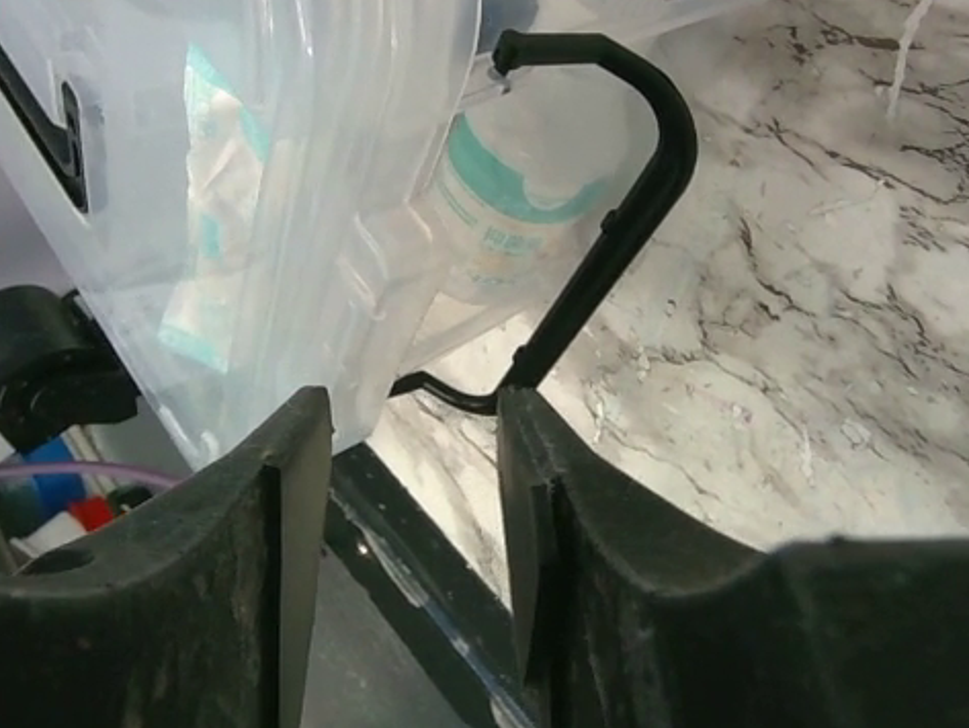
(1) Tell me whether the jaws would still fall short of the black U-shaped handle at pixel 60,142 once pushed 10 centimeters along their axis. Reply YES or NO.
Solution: NO.
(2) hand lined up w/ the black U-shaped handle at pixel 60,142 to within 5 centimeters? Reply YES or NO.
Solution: NO.
